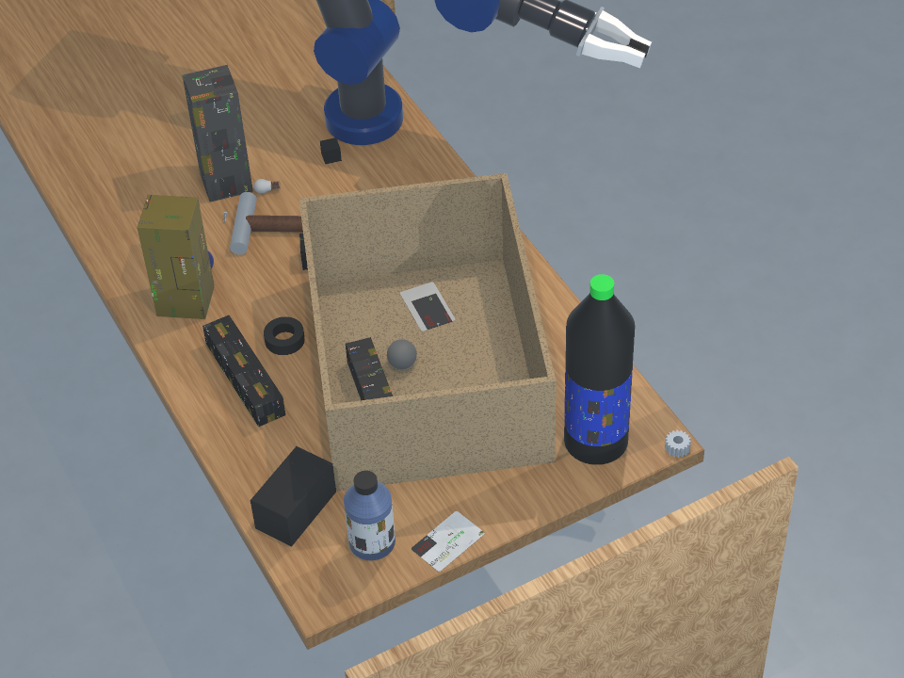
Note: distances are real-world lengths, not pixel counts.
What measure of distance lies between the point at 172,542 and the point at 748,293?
1218mm

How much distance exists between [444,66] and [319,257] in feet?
4.918

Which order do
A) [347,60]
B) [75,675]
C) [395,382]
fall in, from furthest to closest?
1. [75,675]
2. [347,60]
3. [395,382]

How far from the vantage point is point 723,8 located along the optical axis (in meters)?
4.236

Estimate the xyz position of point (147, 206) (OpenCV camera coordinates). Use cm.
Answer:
(-43.1, -18.7, 262.3)

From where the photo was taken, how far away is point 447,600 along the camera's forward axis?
3179mm

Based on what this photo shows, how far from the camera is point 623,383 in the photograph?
2414mm

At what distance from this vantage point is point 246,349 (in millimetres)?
2627

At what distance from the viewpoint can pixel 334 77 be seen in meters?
2.891

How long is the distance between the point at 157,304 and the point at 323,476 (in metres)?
0.438

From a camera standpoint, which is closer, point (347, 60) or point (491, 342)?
point (491, 342)

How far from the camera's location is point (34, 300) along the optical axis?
368.8cm

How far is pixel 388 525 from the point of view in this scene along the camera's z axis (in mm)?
2392

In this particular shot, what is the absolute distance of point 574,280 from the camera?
12.065 feet

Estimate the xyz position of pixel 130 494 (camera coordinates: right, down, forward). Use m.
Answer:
(-0.581, 0.282, 3.354)

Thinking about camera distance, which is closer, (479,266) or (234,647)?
(479,266)

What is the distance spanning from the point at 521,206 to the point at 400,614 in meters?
1.020
